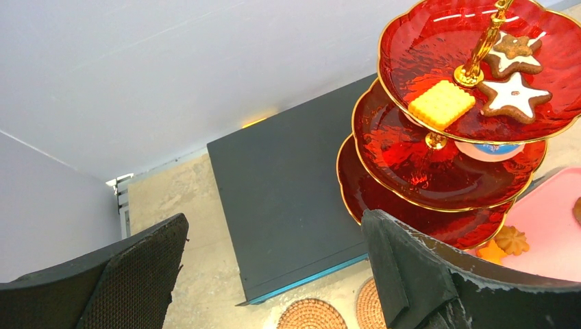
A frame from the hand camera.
Query: Is the yellow biscuit in the direction the gripper goes when it moves right in the camera image?
Result: Yes.
Query: Should the operator aim the camera further right or left to frame the yellow biscuit in the middle?
Result: Right.
Query: Suppose a toy car drives from the star cookie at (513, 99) straight to the photo's right side. Does it have to cross the middle of the photo?
Result: No.
Query: If the gripper moved a little to the right in this view, would it get closer to the star cookie?
Result: Yes.
